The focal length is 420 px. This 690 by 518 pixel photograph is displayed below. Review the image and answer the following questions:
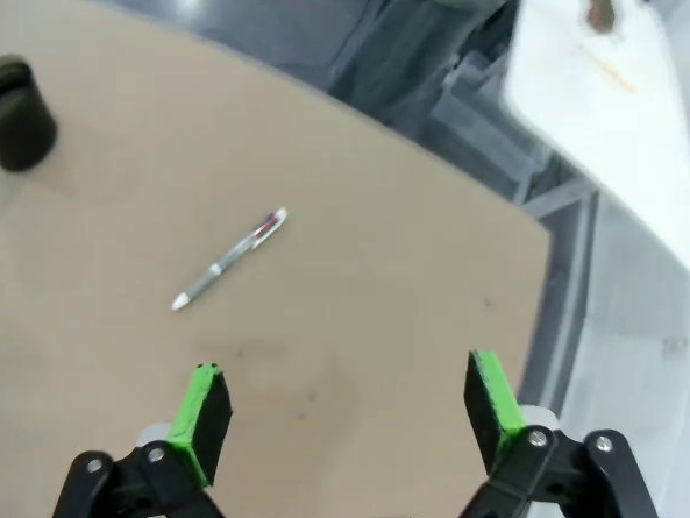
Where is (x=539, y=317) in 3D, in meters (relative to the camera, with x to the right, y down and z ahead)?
(0.810, 0.239, 1.620)

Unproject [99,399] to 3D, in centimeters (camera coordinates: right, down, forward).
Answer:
(-21.9, 12.5, 31.8)

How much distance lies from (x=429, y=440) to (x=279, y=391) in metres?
0.166

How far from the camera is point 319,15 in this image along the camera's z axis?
1654mm

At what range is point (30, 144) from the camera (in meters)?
0.321

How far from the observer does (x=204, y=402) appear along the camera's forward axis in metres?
0.112

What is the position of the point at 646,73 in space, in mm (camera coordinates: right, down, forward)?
(804, -499, 844)

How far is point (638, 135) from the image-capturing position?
715 millimetres

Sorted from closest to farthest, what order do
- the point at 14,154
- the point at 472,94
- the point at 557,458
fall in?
the point at 557,458 < the point at 14,154 < the point at 472,94

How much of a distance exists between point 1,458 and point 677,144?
1.363 m

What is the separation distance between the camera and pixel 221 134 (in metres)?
0.422

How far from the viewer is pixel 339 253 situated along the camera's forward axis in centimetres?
42.7

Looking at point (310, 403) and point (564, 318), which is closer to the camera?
point (310, 403)

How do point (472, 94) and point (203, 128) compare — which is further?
point (472, 94)

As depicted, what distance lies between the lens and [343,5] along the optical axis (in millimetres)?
1721

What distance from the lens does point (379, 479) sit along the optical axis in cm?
37.8

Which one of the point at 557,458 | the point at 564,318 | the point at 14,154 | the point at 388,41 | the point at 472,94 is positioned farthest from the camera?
the point at 472,94

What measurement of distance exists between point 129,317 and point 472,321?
14.04 inches

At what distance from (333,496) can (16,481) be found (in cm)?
31.1

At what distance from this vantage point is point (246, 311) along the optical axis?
0.382 m

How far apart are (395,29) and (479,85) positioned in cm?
108.9

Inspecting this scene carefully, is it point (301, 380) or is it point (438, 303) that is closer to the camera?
point (301, 380)

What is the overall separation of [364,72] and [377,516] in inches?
43.01
